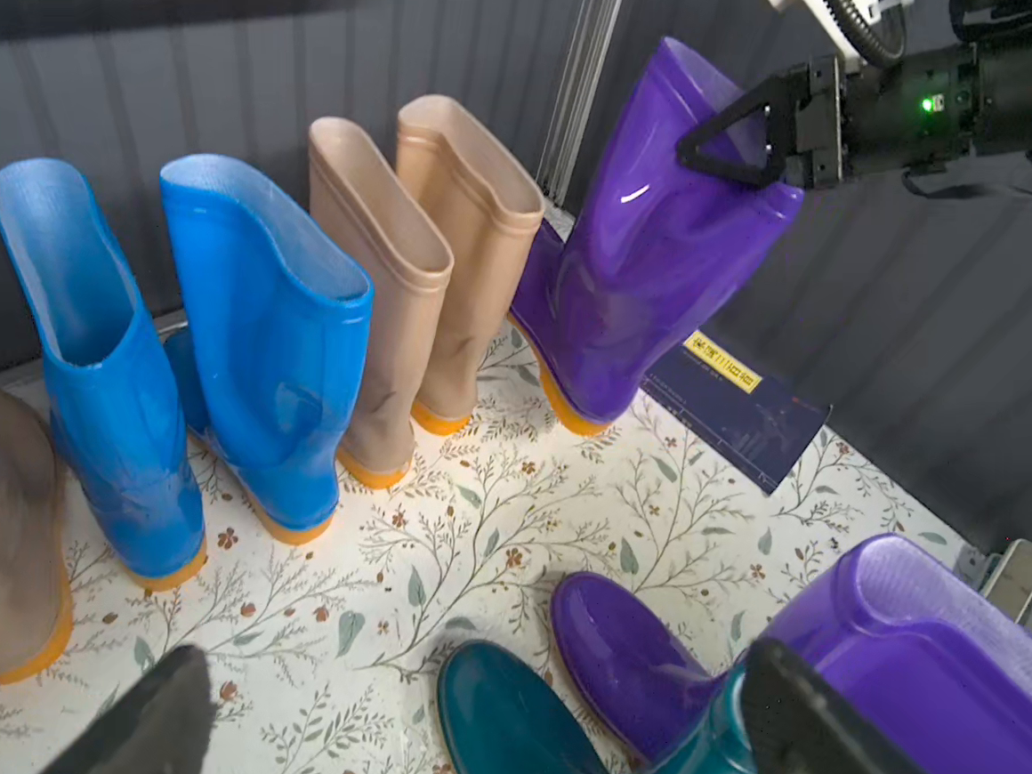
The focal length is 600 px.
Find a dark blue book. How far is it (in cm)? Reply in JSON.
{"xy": [742, 411], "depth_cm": 67.1}
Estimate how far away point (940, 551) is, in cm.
60.9
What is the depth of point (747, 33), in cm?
67.9
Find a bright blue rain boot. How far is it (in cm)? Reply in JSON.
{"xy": [119, 433], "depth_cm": 30.8}
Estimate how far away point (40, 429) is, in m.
0.497
